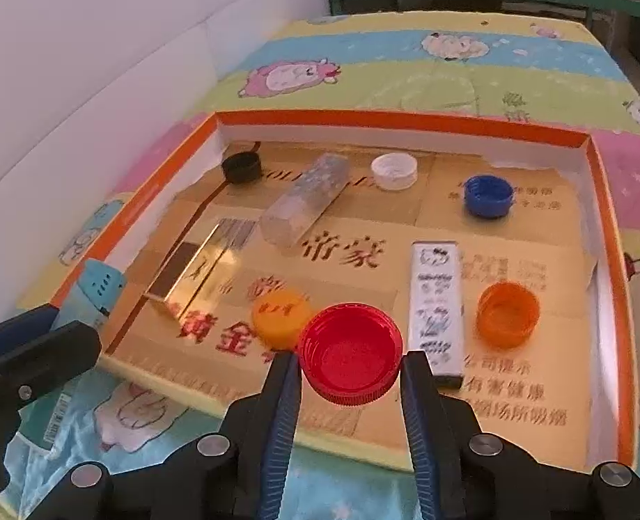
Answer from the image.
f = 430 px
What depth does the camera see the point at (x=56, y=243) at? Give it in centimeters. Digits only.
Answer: 32.0
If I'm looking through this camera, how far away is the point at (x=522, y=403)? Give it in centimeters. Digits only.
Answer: 16.7
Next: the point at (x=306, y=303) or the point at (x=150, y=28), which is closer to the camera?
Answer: point at (x=306, y=303)
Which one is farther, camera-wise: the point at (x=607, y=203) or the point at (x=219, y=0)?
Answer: point at (x=219, y=0)
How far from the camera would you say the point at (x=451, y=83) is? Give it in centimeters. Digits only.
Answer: 38.7
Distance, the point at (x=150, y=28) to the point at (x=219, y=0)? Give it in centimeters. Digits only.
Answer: 15.2
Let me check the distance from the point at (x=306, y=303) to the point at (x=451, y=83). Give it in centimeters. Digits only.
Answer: 29.5
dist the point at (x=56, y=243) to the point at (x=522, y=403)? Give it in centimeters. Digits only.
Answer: 35.9
